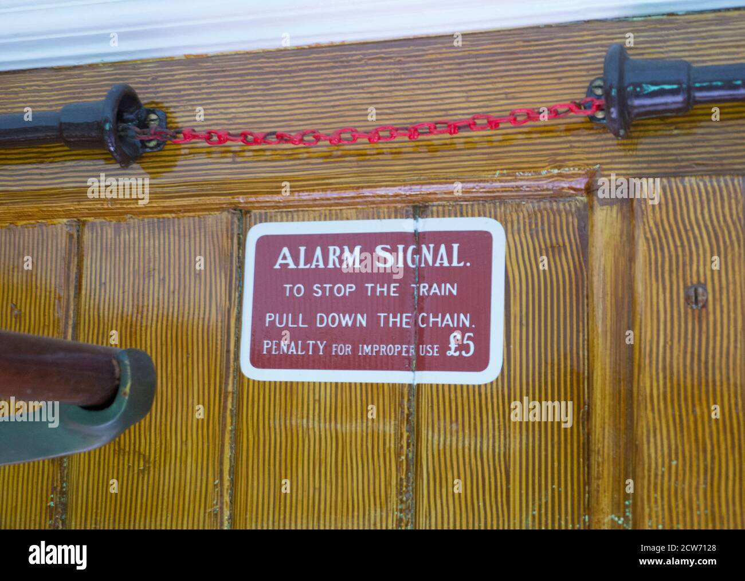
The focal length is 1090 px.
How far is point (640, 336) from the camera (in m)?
0.669
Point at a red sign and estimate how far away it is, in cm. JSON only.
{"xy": [375, 300], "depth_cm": 72.1}
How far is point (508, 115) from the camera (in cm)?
71.2
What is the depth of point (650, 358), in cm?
66.6
